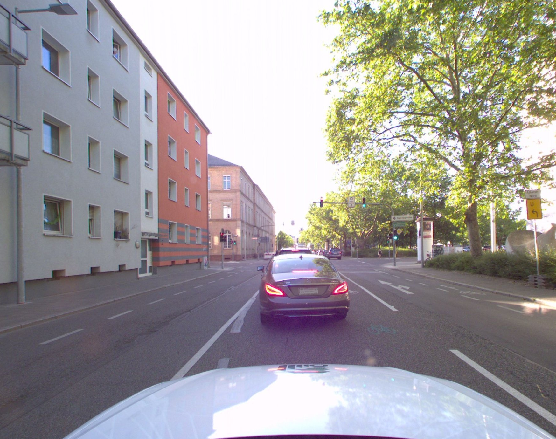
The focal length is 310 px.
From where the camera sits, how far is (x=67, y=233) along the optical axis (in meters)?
11.9

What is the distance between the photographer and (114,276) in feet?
47.8

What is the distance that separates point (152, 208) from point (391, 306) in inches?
591

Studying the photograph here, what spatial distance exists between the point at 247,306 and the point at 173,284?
7.81 m

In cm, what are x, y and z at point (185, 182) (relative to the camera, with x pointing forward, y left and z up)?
(2336, 670, 259)

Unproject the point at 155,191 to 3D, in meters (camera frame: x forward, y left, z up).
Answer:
(18.80, 7.13, 1.56)

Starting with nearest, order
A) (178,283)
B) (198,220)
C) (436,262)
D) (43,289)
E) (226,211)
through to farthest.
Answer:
1. (43,289)
2. (178,283)
3. (436,262)
4. (198,220)
5. (226,211)

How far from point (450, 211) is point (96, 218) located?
1790 cm

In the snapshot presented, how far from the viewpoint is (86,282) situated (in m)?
12.8

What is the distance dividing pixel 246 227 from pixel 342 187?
55.2 ft

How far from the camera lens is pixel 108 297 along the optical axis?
35.8 ft

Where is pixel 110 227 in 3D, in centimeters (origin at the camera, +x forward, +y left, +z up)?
(1428, 738, -38)

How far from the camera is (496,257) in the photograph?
1330 cm

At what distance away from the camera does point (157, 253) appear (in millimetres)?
18766

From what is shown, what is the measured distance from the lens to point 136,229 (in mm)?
16392

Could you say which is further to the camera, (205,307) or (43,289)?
(43,289)

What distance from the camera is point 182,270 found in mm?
22382

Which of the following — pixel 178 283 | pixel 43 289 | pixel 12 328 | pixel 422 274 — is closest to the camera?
pixel 12 328

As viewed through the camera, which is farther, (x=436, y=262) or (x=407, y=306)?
(x=436, y=262)

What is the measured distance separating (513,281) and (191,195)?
2113 cm

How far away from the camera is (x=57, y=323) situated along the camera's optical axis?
288 inches

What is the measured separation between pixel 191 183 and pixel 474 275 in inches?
789

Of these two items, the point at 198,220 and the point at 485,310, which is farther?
the point at 198,220
